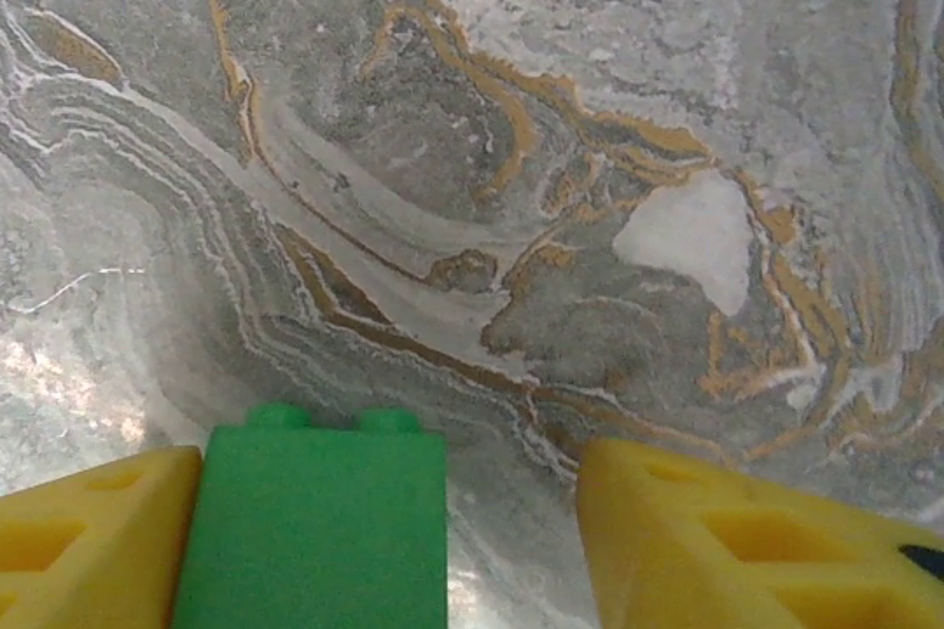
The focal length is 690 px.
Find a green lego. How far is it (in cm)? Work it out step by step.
Position in the image: (320, 523)
Edge pixels: (193, 520), (444, 520)
Size in pixels = 444 - 193 = 251 px
Real size ≈ 3.1 cm
Distance = focal length * real size / size in pixels = 690 * 3.1 / 251 = 8.5 cm
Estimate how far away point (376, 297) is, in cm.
10.1
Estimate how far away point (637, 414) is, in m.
0.10
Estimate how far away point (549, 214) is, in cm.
9.9
